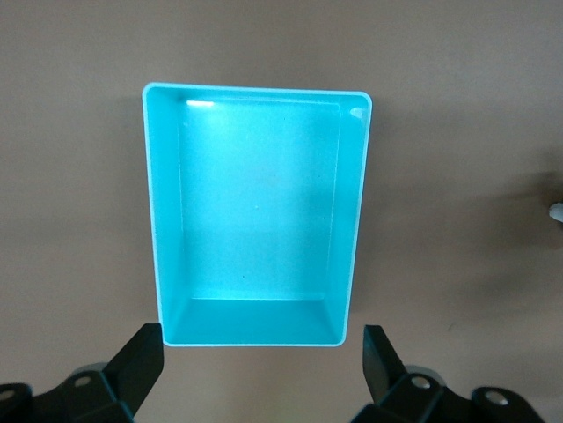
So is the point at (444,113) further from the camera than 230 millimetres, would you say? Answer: yes
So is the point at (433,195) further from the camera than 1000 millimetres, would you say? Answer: no
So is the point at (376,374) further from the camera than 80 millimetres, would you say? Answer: yes
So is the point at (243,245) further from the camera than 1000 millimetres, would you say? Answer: no
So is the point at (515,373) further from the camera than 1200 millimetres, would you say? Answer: no
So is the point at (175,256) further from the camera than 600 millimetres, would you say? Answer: no
